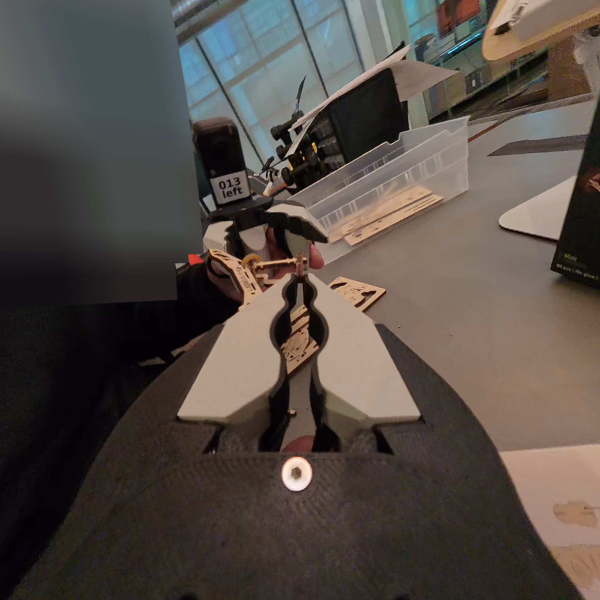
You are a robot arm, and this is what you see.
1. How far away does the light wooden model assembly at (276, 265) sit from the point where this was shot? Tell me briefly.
Somewhere near 16.1cm.
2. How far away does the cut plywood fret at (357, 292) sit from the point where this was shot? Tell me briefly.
Somewhere near 32.1cm.
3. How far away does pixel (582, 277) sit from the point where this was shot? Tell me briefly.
Somewhere near 18.4cm.
